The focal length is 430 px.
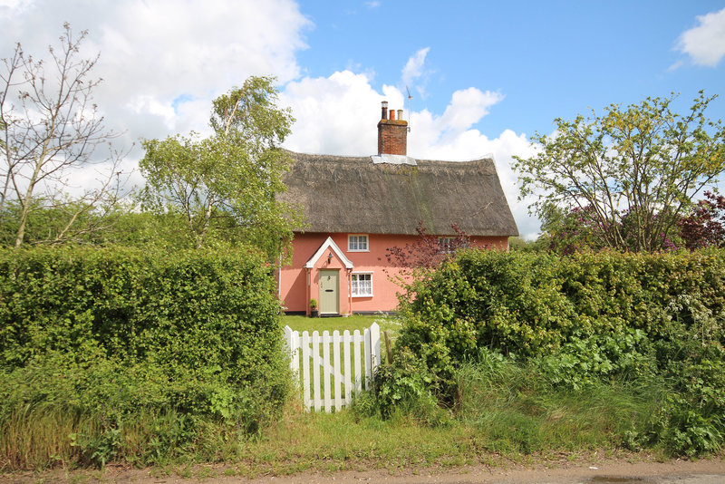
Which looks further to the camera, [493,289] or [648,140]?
[648,140]

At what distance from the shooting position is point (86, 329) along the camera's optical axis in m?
4.61

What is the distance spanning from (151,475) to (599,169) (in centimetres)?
1092

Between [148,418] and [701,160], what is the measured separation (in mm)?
11235

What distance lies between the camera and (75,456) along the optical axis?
4.21m

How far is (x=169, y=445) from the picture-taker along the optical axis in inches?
168

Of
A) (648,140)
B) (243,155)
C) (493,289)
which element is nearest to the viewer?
(493,289)

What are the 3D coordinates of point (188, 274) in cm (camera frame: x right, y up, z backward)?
(-193, -36, -473)

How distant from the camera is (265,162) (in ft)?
46.1

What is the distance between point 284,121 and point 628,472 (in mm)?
14290

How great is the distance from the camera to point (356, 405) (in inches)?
204

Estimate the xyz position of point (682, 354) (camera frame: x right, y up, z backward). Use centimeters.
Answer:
(411, -145, -546)

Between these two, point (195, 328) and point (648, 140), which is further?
point (648, 140)

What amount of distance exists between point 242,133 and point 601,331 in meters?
12.7

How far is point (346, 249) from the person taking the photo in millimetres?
19422

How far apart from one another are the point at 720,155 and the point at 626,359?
21.5 feet

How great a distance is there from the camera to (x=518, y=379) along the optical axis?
5160mm

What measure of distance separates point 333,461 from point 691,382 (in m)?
4.13

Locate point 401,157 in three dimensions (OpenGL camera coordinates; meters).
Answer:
(2.11, 4.54, -22.80)

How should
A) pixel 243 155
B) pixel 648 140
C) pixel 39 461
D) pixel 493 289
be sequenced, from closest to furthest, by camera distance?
pixel 39 461 < pixel 493 289 < pixel 648 140 < pixel 243 155

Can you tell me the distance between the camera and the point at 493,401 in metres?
5.00

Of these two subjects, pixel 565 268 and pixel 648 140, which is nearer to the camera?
pixel 565 268

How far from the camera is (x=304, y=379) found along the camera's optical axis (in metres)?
5.31
